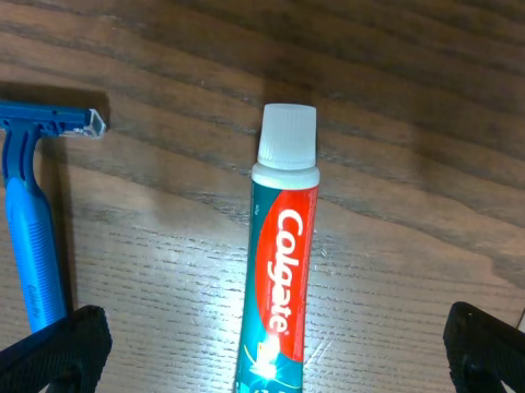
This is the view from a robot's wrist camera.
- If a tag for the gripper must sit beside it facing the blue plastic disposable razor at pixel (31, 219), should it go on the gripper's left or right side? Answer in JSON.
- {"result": "left"}
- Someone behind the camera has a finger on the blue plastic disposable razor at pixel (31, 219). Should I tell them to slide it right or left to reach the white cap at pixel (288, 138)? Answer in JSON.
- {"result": "right"}
